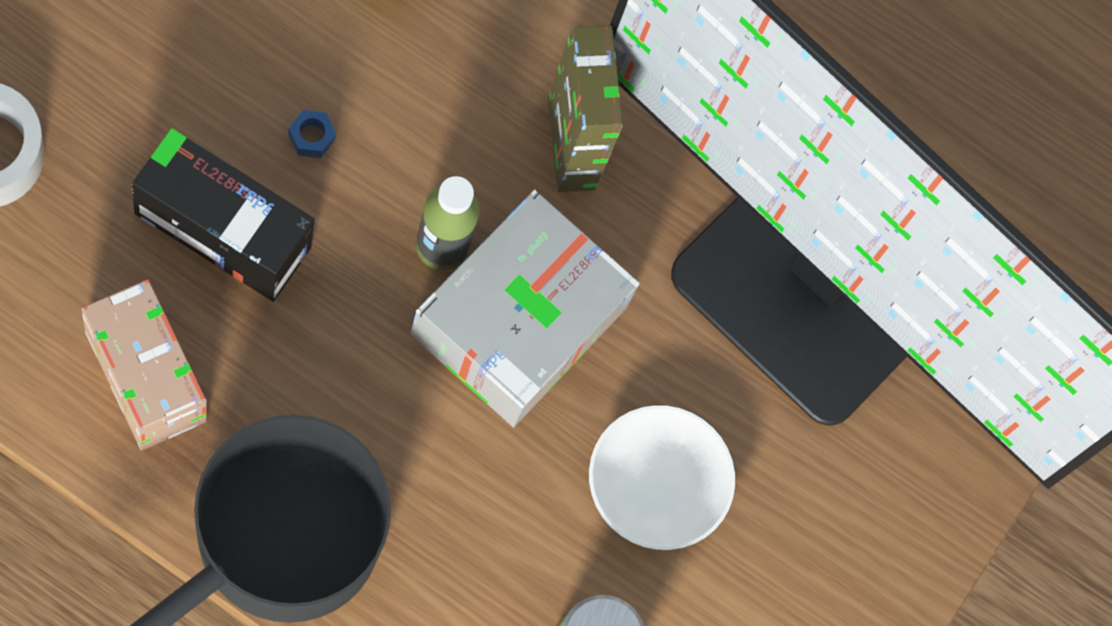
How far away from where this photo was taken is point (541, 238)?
8.109 feet

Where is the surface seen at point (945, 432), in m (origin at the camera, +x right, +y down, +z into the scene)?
(0.365, 0.112, 2.554)

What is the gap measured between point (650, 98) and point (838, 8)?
27.4 cm

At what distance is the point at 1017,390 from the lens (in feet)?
7.737

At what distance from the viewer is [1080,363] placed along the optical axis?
2.227m

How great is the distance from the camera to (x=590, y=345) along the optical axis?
2.526 metres

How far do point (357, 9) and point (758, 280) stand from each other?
461 mm

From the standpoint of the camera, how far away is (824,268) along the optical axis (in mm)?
2480

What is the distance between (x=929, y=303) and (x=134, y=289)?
0.699 m

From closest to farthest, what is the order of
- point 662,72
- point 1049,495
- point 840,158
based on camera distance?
1. point 840,158
2. point 662,72
3. point 1049,495

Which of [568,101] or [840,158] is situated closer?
[840,158]

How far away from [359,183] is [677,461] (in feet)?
1.295

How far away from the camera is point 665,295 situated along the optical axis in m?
2.558

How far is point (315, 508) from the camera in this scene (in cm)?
245.7

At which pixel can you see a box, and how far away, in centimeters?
(144, 365), 239.4 centimeters

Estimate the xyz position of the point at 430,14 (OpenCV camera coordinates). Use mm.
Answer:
(-120, -285, 2608)

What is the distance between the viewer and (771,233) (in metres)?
2.578

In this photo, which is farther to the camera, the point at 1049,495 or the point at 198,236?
the point at 1049,495
